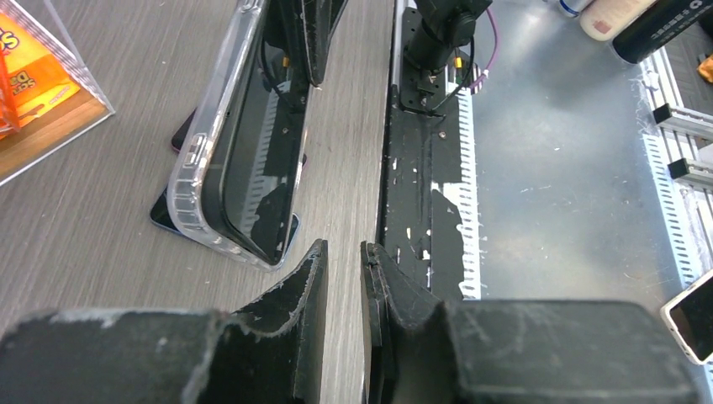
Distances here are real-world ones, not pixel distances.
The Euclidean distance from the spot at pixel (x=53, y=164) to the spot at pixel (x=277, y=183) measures 13.7 inches.
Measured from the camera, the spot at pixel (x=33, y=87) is 14.5 inches away.
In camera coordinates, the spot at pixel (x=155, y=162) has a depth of 15.8 inches.
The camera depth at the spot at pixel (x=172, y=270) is 14.5 inches.
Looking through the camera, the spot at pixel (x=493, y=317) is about 1.3 inches away.
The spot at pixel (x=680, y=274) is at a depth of 21.0 inches.
